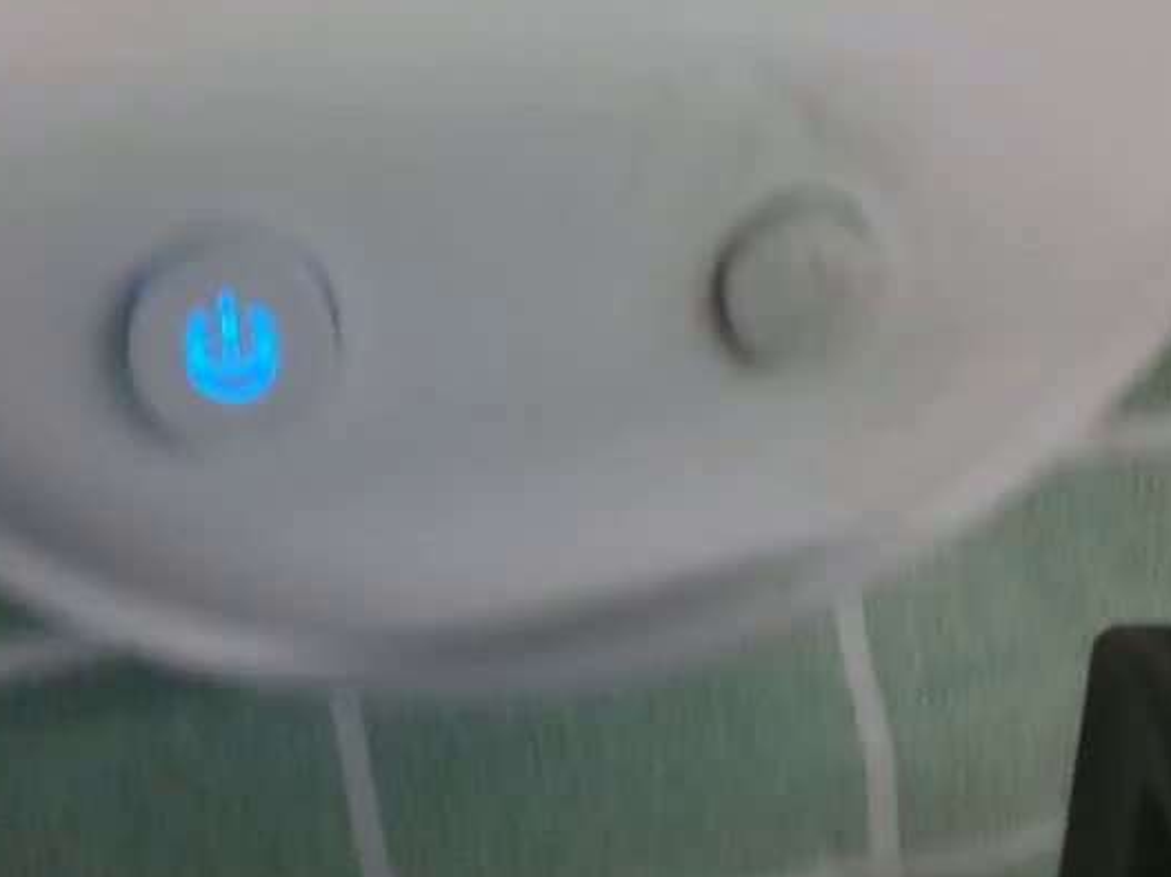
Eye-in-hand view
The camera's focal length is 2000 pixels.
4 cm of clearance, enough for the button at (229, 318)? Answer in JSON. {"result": true}
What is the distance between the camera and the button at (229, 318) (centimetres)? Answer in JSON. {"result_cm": 14.3}
